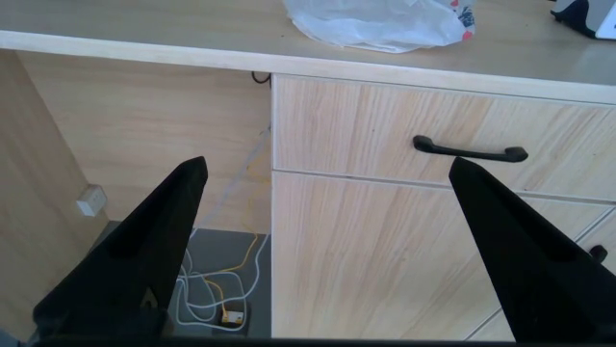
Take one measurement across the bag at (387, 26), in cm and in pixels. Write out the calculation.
Actual span ≈ 18.6 cm
Endpoints: (296, 26), (474, 26)
Apparent span = 474 - 296 = 178 px
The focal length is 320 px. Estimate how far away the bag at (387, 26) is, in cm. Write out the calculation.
Depth = focal length * actual span / apparent span = 320 * 18.6 / 178 = 33.4 cm
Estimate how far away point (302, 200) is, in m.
0.432
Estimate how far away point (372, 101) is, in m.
0.330
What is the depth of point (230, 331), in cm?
102.5
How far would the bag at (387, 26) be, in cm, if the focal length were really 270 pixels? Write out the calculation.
Depth = focal length * actual span / apparent span = 270 * 18.6 / 178 = 28.2 cm
